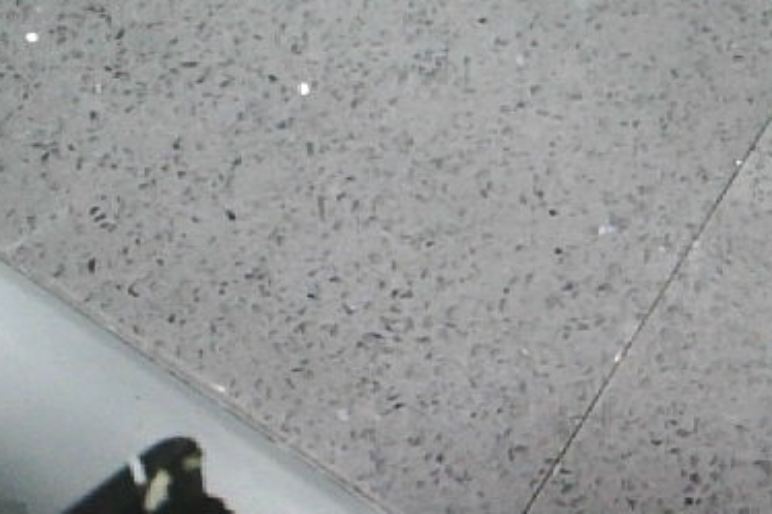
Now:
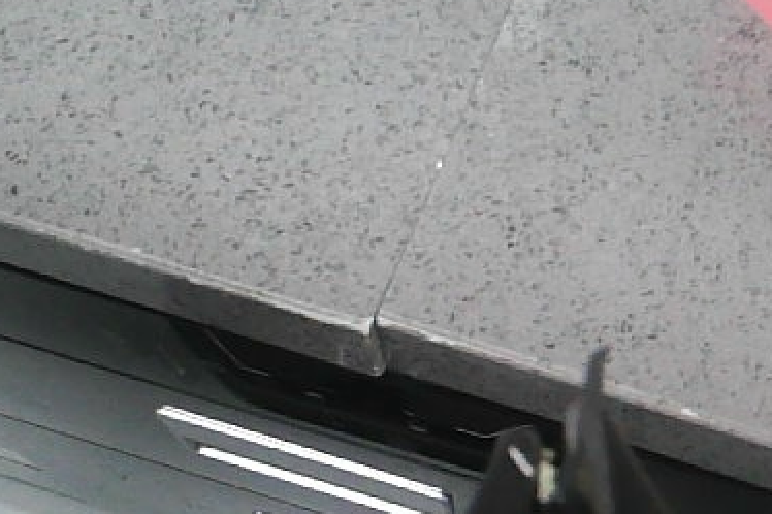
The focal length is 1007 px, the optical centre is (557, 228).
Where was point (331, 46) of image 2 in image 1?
[516, 148]
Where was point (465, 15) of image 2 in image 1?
[696, 140]
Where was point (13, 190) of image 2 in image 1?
[90, 266]
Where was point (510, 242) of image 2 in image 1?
[689, 498]
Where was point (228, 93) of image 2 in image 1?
[375, 188]
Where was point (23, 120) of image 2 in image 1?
[121, 168]
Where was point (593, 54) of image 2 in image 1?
out of view
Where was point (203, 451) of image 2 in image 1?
hidden
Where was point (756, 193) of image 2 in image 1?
out of view
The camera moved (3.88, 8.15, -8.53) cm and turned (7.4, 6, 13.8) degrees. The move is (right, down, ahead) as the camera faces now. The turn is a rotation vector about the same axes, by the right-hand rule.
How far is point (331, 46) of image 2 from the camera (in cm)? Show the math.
Match in image 1: (516, 148)
Lens distortion: small
Corrected for the turn = (516, 148) rotated by (-7.4, -6, -13.8) degrees = (408, 302)
Disparity in y = 302 - 46 = 256 px
Pixels from centre = 302 - 228 = 74 px
Depth = (focal length × move down - pixels from centre × move ahead) / disparity = (1007 × 8.15 - 74 × (-8.53)) / 256 = (8207.05 - (-631.22)) / 256 = 8838.27 / 256 = 34.5 cm
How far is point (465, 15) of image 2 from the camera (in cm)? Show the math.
Match in image 1: (696, 140)
Lens distortion: small
Corrected for the turn = (696, 140) rotated by (-7.4, -6, -13.8) degrees = (581, 252)
Disparity in y = 252 - 15 = 237 px
Pixels from centre = 252 - 228 = 24 px
Depth = (focal length × move down - pixels from centre × move ahead) / disparity = (1007 × 8.15 - 24 × (-8.53)) / 237 = (8207.05 - (-204.72)) / 237 = 8411.77 / 237 = 35.5 cm
